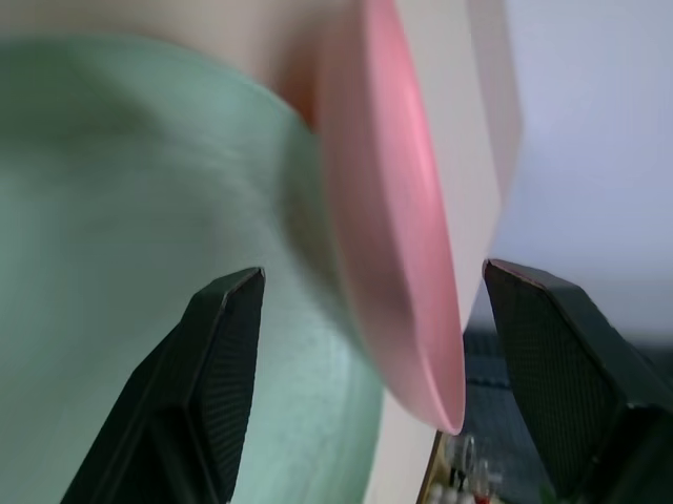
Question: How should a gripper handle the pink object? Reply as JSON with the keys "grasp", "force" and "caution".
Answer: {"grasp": "pinch the rim between both fingers", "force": "gentle but firm", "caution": "lift slowly and avoid knocking nearby items"}

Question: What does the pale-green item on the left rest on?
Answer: The pale-green item rests on a light-coloured surface.

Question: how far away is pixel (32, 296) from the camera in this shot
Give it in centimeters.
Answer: 9.5

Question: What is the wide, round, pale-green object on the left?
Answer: A plate

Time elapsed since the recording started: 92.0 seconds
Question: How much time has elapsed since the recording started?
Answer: The time elapsed since the recording started is 92.0 seconds.

